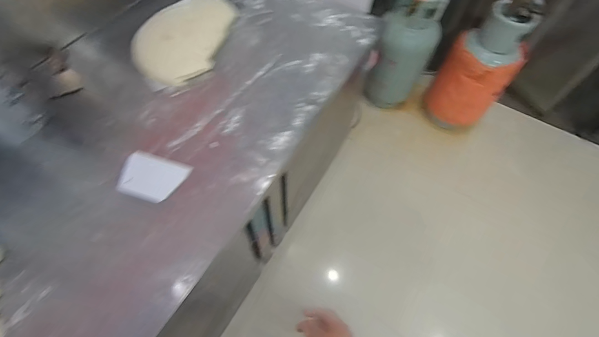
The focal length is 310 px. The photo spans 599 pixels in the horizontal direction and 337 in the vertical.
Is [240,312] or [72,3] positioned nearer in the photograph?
[72,3]

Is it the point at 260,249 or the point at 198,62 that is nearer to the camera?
the point at 198,62

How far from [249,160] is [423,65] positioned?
1.24 m

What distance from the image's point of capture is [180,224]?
64.8 cm

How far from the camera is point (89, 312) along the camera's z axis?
0.57 meters

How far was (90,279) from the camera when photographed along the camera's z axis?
23.29 inches

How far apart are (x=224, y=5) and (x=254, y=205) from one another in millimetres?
723

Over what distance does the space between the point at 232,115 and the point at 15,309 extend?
0.58m

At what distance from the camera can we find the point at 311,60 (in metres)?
0.93

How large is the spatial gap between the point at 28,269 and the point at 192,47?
64.8 centimetres

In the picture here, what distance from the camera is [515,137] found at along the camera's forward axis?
1.96 m

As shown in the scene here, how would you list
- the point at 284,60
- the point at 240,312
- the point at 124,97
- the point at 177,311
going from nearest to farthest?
the point at 177,311
the point at 124,97
the point at 284,60
the point at 240,312

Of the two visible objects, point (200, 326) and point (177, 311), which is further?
point (200, 326)

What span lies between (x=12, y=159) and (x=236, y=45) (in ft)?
2.08

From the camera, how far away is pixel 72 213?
65.7 centimetres

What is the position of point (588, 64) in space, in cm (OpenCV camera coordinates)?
(139.6, -50.3, 147.4)

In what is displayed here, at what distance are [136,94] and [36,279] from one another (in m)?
0.48

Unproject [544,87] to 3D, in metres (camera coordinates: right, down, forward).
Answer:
(1.333, -0.439, 1.661)

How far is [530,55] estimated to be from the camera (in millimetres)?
1647

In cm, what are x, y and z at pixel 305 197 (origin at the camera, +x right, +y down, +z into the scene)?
(2.6, 13.3, 141.3)

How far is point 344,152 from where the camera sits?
1.53 m

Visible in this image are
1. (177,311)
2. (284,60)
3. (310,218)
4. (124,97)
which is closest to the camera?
(177,311)

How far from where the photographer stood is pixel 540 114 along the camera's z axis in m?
1.79
